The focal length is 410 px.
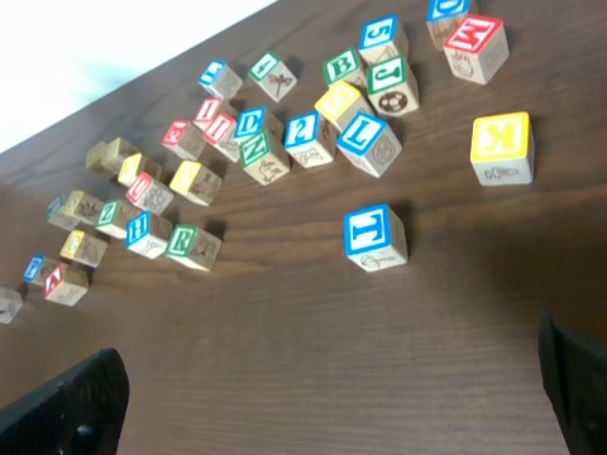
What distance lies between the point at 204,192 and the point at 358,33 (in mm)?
210

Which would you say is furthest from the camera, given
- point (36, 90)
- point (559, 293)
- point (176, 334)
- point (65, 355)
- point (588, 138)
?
point (36, 90)

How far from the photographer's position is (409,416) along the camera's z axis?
0.728 ft

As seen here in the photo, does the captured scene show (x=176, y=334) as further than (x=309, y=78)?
No

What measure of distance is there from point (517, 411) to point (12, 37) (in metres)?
0.736

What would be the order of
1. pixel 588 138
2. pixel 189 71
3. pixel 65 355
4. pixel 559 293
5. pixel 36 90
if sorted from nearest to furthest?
1. pixel 559 293
2. pixel 588 138
3. pixel 65 355
4. pixel 189 71
5. pixel 36 90

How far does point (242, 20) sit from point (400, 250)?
41.1cm

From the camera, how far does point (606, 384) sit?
68mm

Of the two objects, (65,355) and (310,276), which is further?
(65,355)

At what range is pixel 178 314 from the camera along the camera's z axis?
0.357 m

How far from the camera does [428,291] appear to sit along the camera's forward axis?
24.5 cm

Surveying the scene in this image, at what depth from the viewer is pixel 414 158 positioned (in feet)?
0.953

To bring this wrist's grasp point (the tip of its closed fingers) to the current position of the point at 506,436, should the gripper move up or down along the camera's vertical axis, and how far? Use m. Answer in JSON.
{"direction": "down", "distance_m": 0.067}

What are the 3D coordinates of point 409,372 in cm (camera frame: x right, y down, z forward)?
(6.1, 8.3, 23.1)

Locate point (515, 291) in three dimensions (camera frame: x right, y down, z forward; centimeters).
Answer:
(11.6, 3.5, 21.8)

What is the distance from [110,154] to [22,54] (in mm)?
277

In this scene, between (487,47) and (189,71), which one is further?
(189,71)

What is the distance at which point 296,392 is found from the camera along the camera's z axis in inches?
10.44

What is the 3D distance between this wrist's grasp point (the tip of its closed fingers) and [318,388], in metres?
0.177

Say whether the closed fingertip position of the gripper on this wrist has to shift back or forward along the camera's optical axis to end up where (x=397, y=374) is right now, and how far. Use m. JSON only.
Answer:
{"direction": "forward", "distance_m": 0.140}

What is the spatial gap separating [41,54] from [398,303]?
642 mm

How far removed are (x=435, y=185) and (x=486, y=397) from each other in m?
0.134

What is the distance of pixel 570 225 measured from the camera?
0.215 m

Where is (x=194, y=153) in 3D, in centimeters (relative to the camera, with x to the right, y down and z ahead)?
(-11.4, -7.8, 43.5)

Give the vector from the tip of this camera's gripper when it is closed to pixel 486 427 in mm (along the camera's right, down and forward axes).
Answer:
(87, 66, 105)

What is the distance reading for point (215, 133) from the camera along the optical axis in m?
0.387

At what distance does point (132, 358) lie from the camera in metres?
0.367
